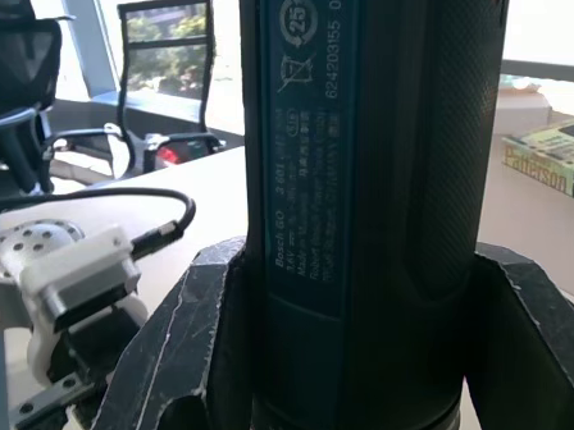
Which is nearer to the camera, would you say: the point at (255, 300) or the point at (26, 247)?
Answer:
The point at (255, 300).
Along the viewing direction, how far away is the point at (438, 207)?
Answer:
Approx. 2.5 in.
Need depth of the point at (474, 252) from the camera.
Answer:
Approx. 2.9 in.
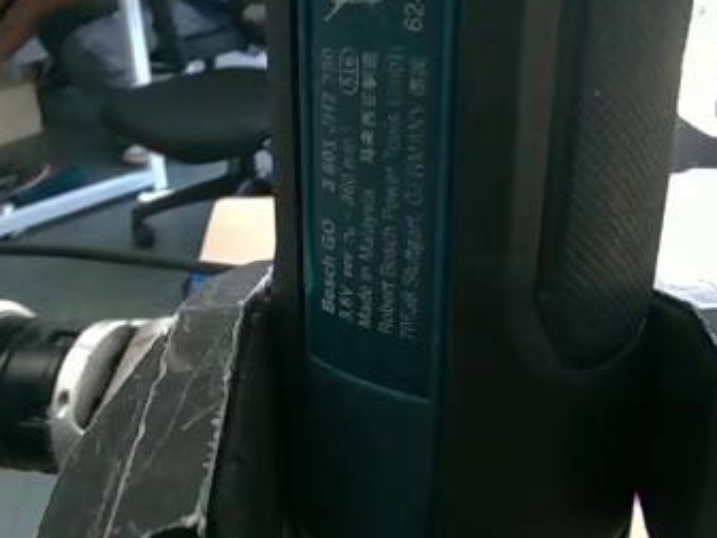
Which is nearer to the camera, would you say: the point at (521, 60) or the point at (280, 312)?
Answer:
The point at (521, 60).
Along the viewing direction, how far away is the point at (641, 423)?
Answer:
Approx. 3.2 in.
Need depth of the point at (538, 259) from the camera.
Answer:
Approx. 2.5 in.
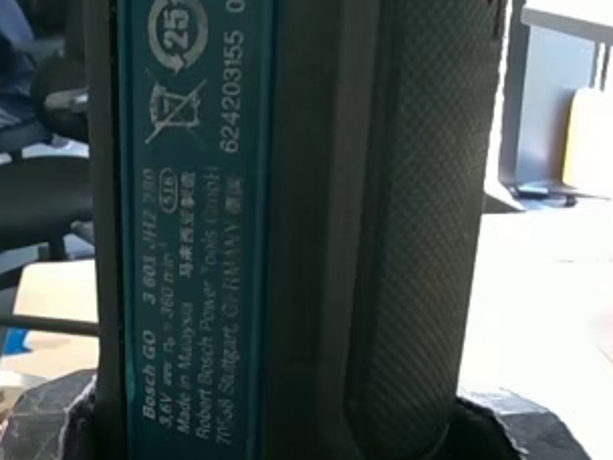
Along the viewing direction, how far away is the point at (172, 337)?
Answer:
Approx. 2.6 in.
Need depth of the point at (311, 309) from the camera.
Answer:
Approx. 2.5 in.
